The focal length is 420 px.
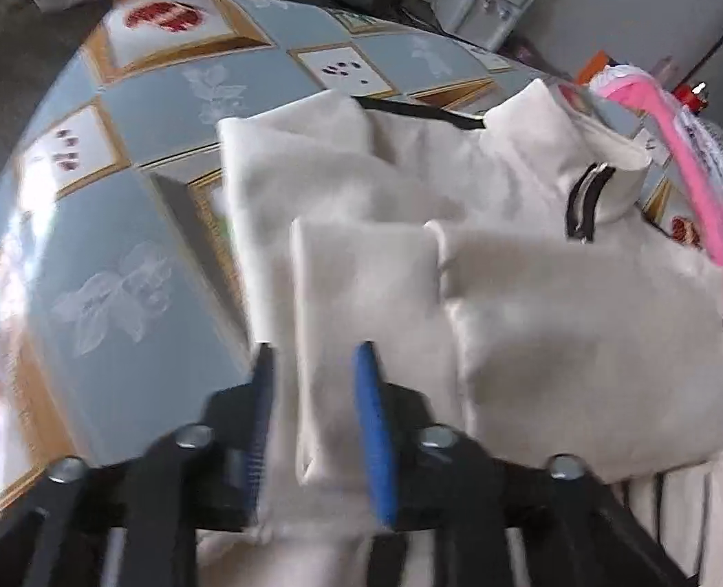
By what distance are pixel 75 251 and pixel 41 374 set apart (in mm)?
57

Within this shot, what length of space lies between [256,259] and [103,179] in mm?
88

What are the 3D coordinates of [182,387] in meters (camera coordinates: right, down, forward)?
(-0.069, 0.038, 0.152)

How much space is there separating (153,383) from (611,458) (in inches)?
9.57

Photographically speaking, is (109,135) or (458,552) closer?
(458,552)

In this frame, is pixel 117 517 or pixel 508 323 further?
pixel 508 323

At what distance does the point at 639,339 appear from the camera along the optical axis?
0.869 feet

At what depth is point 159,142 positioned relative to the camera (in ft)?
0.626

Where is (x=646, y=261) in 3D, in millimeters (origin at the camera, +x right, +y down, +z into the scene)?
(275, -23, 336)

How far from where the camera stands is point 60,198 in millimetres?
160

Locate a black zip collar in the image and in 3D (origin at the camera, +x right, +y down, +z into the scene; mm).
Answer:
(587, 198), at (189, -72, 308)

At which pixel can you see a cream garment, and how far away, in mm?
[516,288], 231 mm

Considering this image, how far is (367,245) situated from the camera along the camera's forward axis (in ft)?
0.624

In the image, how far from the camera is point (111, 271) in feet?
0.511

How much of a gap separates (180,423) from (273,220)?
0.099m

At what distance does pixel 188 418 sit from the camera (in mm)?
148

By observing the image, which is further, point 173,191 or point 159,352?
point 173,191

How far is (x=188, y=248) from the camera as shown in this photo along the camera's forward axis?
0.579 ft

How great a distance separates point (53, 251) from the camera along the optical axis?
5.87 inches

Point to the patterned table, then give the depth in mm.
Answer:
(144, 124), 192 mm
